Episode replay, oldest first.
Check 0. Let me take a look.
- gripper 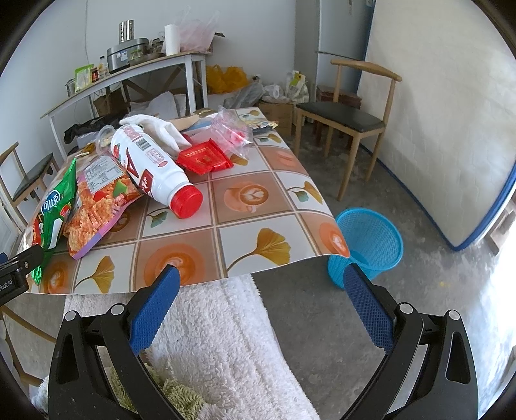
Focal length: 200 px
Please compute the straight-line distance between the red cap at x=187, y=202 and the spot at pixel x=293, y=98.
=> about 1728mm
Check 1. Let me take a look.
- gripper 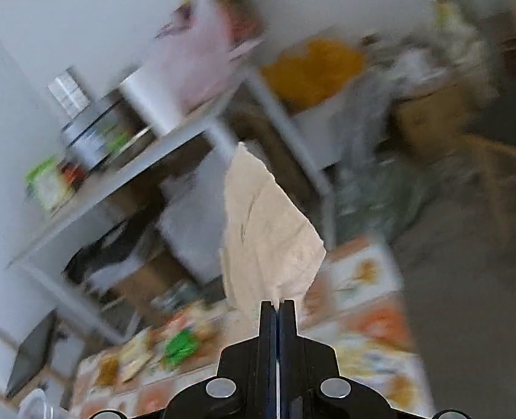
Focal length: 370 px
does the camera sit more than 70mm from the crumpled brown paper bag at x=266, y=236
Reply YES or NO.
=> YES
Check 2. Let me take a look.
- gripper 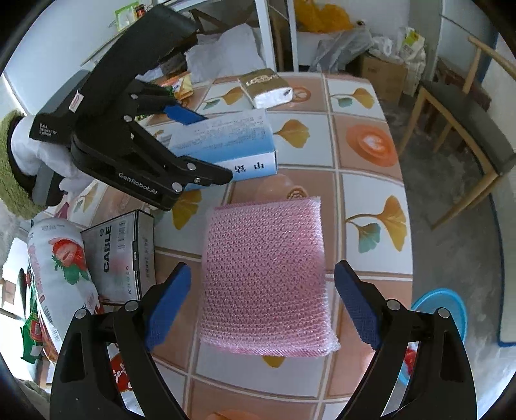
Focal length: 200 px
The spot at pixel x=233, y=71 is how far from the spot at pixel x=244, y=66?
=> about 77mm
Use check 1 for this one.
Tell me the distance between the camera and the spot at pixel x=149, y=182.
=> about 2104mm
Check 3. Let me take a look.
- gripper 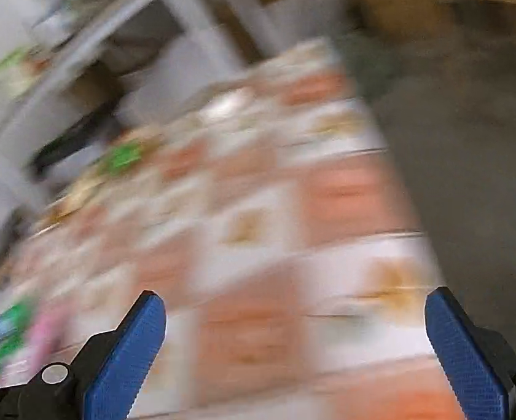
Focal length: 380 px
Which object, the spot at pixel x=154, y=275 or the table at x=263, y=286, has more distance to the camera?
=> the spot at pixel x=154, y=275
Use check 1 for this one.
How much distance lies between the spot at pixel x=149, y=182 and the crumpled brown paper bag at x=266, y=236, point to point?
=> about 2073mm
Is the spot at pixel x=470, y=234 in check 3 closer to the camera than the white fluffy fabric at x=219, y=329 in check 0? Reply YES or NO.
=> NO
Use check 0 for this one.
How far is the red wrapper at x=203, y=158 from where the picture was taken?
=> about 282mm
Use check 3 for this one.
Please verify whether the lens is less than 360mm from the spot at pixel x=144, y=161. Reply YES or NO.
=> NO
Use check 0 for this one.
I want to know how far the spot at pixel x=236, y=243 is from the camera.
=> about 205mm
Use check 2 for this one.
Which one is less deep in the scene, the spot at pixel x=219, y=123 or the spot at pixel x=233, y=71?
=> the spot at pixel x=219, y=123
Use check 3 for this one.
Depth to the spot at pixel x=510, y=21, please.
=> about 965mm
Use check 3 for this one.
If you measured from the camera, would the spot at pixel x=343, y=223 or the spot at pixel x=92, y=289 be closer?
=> the spot at pixel x=343, y=223
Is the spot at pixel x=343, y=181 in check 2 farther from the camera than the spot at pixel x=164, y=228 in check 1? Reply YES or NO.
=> NO
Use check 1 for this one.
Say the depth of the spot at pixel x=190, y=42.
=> about 839mm
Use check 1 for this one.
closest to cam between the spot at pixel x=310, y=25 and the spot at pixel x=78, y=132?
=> the spot at pixel x=78, y=132
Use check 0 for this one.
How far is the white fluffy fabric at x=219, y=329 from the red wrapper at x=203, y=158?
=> about 231mm
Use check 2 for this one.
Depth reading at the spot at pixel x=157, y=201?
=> about 119mm
